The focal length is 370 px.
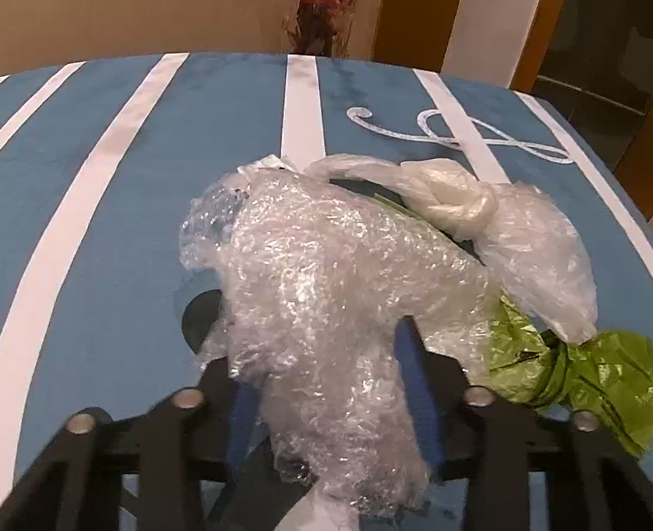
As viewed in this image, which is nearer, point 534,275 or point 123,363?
point 123,363

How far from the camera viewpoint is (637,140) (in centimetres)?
114.0

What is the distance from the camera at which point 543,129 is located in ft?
1.010

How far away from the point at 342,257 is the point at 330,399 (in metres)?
0.043

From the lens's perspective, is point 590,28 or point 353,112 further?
point 590,28

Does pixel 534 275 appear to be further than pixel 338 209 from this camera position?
Yes

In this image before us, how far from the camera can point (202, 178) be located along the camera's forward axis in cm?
19.9

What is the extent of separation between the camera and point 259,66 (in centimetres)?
30.7

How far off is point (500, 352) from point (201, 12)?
2.606 ft

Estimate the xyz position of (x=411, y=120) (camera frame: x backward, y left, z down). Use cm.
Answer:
(-27.1, -6.7, -11.3)

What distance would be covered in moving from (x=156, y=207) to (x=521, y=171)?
251 millimetres

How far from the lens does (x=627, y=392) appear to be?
13.2 centimetres

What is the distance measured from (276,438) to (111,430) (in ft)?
0.165

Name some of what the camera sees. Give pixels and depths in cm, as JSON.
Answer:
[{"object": "green wrapper", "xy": [597, 375], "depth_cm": 13.5}, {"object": "whitish plastic bag", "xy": [531, 242], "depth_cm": 17.7}, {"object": "blue striped tablecloth", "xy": [65, 206], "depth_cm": 17.4}]

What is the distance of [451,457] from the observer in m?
0.065

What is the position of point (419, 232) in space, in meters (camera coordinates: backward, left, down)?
(-0.127, -0.032, -0.011)

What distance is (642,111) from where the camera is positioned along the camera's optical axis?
106.1 cm

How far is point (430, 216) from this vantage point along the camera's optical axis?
7.10 inches
